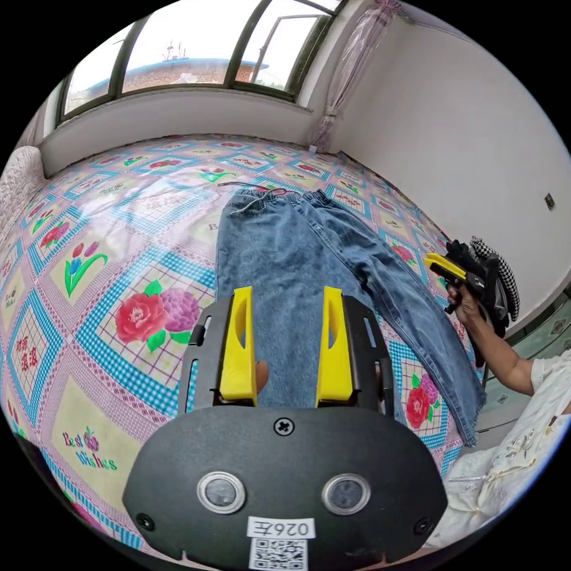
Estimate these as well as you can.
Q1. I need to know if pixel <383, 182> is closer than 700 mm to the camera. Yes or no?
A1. no

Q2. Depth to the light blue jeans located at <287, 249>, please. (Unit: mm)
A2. approx. 375 mm

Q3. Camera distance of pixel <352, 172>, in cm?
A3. approx. 124.2 cm

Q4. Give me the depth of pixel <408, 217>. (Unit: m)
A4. approx. 0.976 m

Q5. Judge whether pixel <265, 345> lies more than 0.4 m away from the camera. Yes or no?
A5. no

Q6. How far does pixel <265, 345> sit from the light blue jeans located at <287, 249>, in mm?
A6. approx. 213 mm

